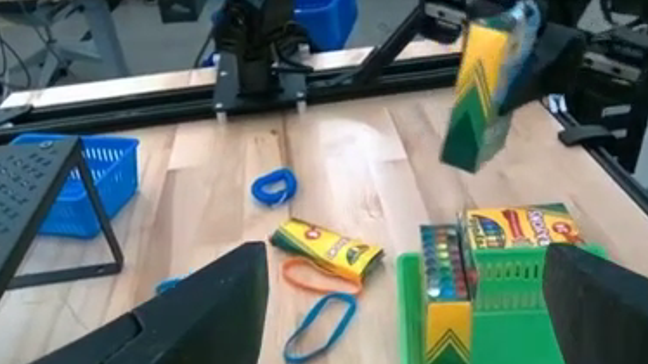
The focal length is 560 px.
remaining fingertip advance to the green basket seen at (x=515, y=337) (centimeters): 25.7
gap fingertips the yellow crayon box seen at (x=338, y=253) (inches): 15.0
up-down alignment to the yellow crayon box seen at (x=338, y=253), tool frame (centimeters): down: 17.5
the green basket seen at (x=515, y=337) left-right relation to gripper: right
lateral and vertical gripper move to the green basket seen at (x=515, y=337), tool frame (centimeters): right: 10.6, down: 20.2
